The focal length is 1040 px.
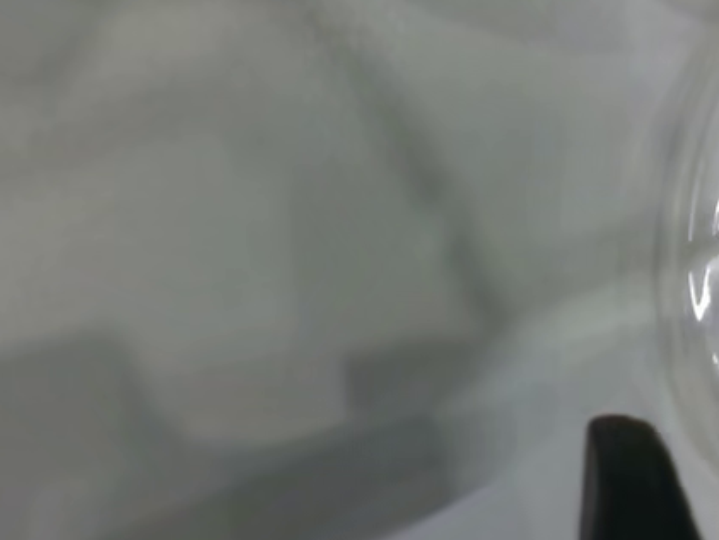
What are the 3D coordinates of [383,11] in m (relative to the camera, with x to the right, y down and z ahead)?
(0.003, -0.030, 0.122)

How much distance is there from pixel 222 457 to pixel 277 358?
0.012 m

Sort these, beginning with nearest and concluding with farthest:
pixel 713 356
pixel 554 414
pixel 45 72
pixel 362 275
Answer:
pixel 45 72, pixel 362 275, pixel 554 414, pixel 713 356

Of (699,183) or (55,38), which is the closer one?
(55,38)

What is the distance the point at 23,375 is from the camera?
103 millimetres

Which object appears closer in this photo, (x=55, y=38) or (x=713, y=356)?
(x=55, y=38)

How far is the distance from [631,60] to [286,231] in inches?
2.44

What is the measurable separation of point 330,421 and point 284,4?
0.049 m

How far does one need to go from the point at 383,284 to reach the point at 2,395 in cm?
4.6

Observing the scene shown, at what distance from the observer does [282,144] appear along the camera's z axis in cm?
11.6

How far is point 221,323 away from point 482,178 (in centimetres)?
4.1

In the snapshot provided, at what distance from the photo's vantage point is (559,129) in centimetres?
14.2

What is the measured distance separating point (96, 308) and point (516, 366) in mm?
62

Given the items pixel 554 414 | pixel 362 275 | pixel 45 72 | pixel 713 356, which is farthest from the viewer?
pixel 713 356

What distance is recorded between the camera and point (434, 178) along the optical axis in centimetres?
13.0

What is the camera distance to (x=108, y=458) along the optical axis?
11.0 cm

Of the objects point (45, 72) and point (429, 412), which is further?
point (429, 412)

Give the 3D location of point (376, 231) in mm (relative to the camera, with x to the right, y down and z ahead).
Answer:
(2, -5, 126)

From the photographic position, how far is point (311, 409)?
12.5 centimetres

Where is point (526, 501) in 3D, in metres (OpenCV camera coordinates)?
(0.024, 0.033, 0.151)

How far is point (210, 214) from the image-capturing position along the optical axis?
0.369ft

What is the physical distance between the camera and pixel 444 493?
140 millimetres

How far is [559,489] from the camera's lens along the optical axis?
0.506 ft
